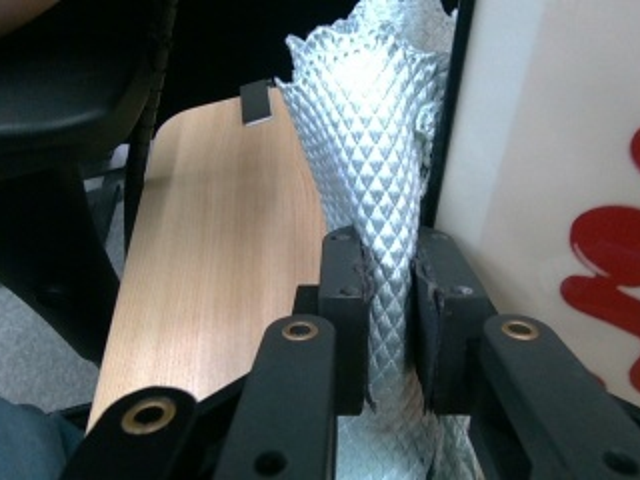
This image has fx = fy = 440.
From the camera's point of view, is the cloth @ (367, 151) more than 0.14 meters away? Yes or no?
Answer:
No
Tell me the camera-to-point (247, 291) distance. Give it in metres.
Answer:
Roughly 0.219 meters
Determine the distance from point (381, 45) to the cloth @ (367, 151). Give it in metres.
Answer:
Roughly 0.021 meters
